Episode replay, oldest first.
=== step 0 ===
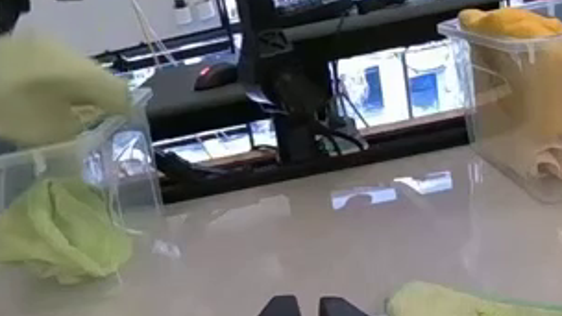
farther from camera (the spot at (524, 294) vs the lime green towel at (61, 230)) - The lime green towel at (61, 230)
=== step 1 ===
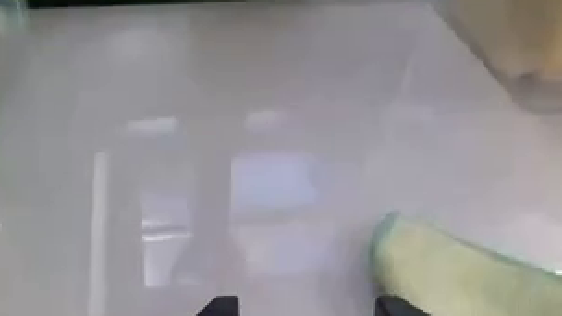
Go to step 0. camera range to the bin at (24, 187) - 20 inches
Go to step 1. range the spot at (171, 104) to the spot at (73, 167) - 4 inches
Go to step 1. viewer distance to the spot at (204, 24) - 22 inches
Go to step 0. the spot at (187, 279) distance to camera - 21 inches
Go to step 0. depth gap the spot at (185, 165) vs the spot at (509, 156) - 6 inches
